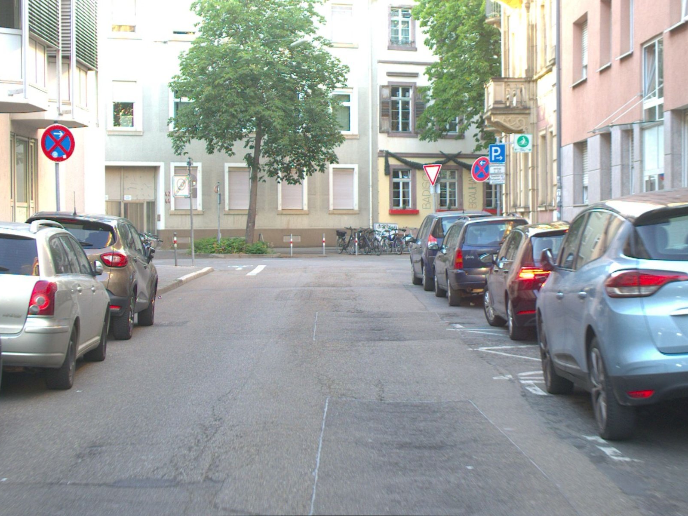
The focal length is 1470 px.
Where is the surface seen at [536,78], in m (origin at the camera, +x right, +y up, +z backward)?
(5.31, 4.92, -40.68)

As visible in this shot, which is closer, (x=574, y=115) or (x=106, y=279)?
(x=106, y=279)

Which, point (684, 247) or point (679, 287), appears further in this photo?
point (684, 247)

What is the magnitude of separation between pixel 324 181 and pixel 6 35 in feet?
142

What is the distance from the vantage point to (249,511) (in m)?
7.55

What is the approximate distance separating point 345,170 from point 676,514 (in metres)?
60.5

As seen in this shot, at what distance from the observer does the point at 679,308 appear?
9424 millimetres

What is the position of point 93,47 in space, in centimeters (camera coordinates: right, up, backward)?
(-510, 428, -2999)

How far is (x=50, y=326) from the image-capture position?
40.6 feet

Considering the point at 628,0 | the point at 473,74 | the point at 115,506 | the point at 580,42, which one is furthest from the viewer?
the point at 473,74

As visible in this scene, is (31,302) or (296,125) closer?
(31,302)

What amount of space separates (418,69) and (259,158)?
903cm

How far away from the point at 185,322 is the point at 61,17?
293 inches

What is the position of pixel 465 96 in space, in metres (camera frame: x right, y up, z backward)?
(5.06, 6.71, -61.69)

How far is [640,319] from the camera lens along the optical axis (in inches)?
371

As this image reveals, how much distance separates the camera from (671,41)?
25.4 metres

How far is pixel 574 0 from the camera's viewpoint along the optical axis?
35.5 m

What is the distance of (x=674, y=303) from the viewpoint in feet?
30.9

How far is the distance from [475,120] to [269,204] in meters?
10.8

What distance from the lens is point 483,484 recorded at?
8.37 m

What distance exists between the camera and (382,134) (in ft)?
225

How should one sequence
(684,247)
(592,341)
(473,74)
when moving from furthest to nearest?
1. (473,74)
2. (592,341)
3. (684,247)

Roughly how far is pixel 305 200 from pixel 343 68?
871 cm
